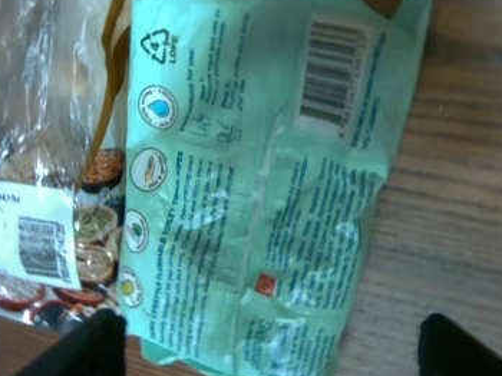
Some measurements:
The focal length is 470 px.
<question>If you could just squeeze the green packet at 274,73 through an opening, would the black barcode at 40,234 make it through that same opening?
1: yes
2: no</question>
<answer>1</answer>
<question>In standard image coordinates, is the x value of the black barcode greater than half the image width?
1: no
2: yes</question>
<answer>1</answer>
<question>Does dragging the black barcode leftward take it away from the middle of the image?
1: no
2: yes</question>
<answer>2</answer>
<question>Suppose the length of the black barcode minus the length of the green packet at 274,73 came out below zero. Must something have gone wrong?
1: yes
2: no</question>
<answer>2</answer>
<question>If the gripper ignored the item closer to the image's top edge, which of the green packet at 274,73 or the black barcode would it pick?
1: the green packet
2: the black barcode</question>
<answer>2</answer>
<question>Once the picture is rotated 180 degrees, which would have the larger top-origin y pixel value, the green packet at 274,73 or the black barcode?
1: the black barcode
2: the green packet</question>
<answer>2</answer>
